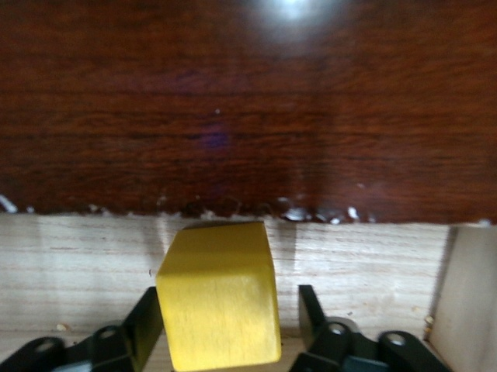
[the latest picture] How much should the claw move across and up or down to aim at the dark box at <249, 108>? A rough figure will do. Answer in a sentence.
Lining the jaws up with the dark box at <249, 108> requires a translation of 1 centimetre to the right and 9 centimetres up.
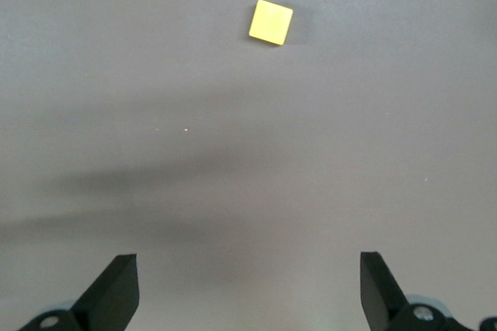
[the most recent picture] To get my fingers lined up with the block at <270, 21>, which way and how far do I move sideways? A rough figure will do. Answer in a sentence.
Measured sideways from the fingers, the position of the block at <270, 21> is 1 centimetre to the right.
